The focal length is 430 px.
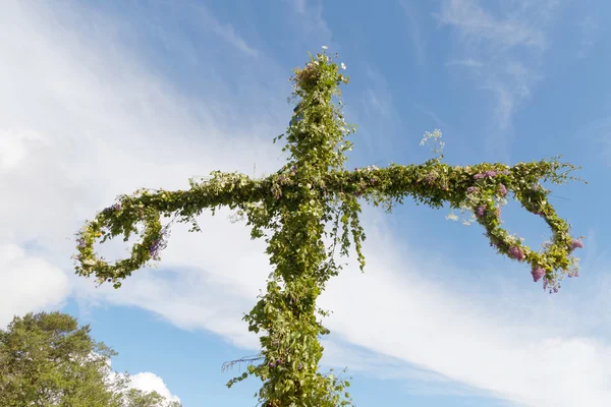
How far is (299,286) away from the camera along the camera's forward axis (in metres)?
4.81

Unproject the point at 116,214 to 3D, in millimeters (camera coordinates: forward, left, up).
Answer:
(6504, 2861, -162)

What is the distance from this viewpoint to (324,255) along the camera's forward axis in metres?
5.34

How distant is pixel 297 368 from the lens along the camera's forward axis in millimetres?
4309

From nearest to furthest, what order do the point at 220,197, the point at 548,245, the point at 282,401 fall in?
1. the point at 282,401
2. the point at 548,245
3. the point at 220,197

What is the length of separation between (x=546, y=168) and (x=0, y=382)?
29475mm

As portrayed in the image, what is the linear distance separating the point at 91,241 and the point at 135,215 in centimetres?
84

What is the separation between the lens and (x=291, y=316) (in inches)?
182

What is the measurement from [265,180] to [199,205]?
3.59 ft

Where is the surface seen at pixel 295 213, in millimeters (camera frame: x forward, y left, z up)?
(5293, 119, -119)

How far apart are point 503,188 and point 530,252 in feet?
2.65

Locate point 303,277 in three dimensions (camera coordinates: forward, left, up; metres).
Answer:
(4.98, 0.02, -0.86)

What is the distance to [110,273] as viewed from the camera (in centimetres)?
640

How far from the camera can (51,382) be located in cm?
2252

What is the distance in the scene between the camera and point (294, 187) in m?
5.60

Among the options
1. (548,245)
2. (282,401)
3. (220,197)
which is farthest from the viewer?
(220,197)

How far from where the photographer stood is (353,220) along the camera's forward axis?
5613 mm

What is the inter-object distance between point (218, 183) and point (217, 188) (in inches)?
2.8

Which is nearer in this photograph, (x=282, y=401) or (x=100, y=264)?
(x=282, y=401)

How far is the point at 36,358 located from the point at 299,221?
27.2m

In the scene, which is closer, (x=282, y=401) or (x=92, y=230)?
(x=282, y=401)

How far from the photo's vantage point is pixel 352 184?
559 centimetres

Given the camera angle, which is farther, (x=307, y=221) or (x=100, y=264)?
(x=100, y=264)
